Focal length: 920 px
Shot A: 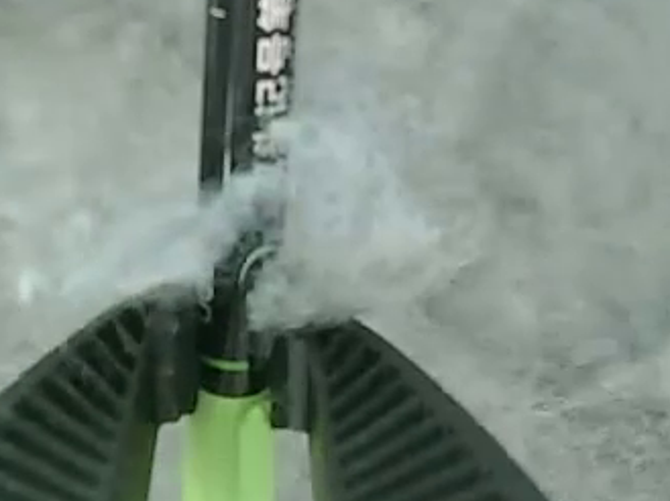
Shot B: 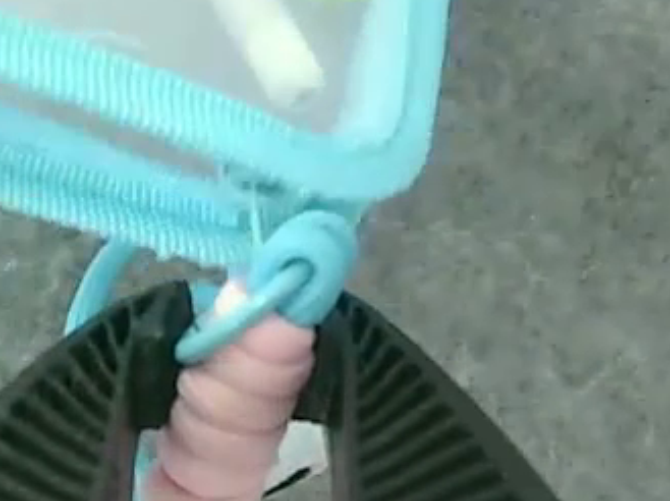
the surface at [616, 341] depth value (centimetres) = 29.3
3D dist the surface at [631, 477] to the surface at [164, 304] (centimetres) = 21.7
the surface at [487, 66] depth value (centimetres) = 28.4
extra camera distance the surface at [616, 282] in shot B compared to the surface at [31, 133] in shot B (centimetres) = 15.8
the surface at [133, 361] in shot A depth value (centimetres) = 11.3
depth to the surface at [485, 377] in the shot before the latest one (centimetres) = 23.5
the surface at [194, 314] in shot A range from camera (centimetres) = 12.2
